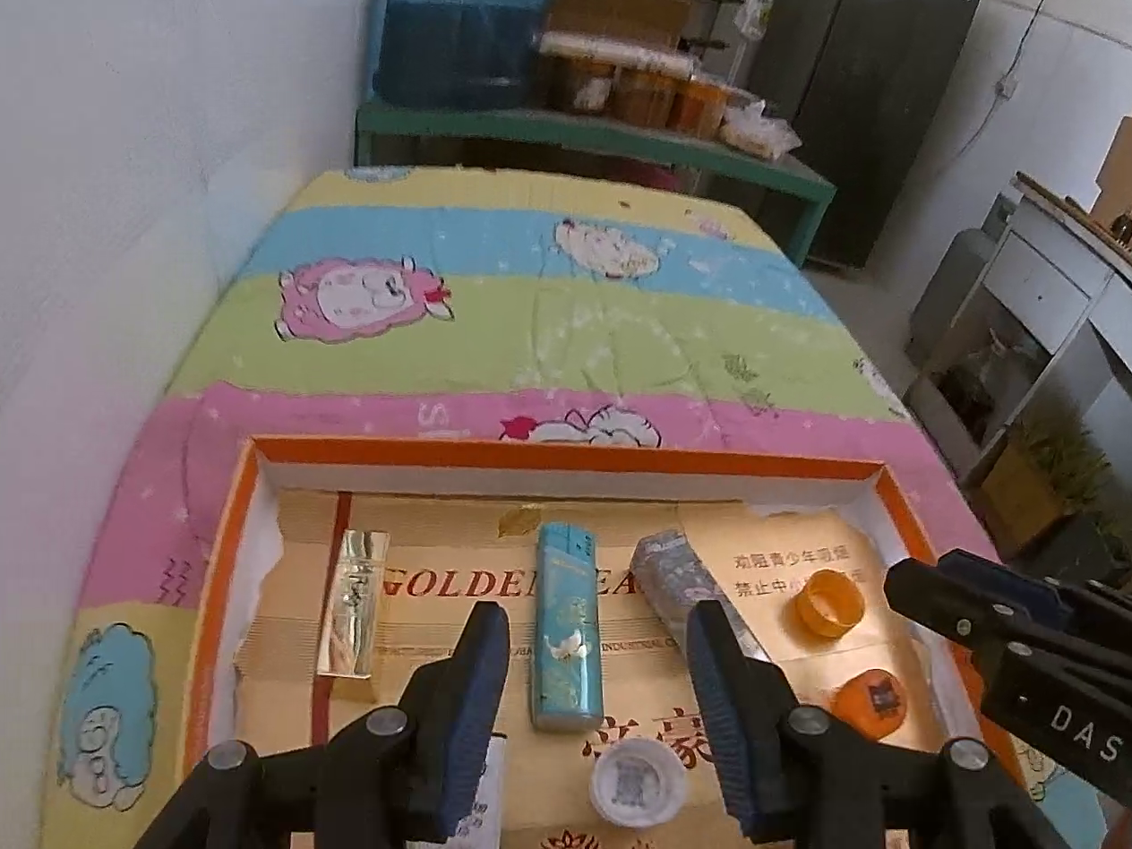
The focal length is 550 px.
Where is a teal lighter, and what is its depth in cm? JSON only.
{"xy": [565, 682], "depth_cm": 16.9}
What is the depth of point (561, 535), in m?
0.21
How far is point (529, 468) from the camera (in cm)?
22.3
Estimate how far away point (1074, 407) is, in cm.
99.7
